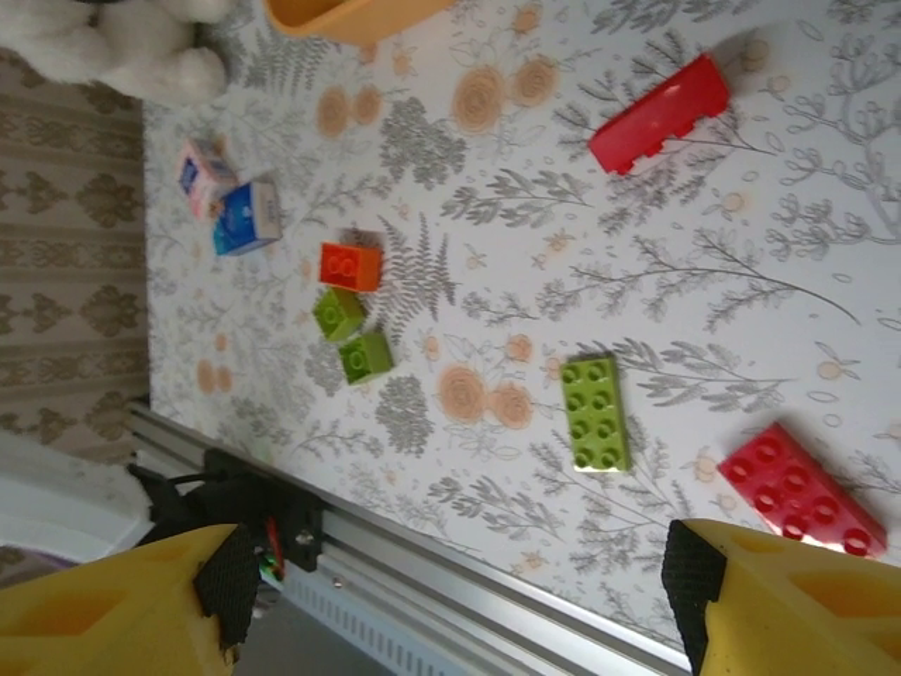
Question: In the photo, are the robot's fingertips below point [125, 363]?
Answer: yes

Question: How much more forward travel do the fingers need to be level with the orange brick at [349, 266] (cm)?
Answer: 32.9

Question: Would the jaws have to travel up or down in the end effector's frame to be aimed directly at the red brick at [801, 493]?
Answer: down

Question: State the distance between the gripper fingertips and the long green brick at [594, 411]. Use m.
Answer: 0.228

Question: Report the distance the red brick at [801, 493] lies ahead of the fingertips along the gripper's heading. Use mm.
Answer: 117

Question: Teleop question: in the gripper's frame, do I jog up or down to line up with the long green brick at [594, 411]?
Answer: down

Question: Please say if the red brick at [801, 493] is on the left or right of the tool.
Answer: right

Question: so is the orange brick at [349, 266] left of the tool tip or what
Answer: yes

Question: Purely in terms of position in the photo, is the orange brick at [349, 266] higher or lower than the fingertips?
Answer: higher

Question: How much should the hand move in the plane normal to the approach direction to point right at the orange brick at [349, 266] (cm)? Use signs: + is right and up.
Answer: -7.8, -5.5

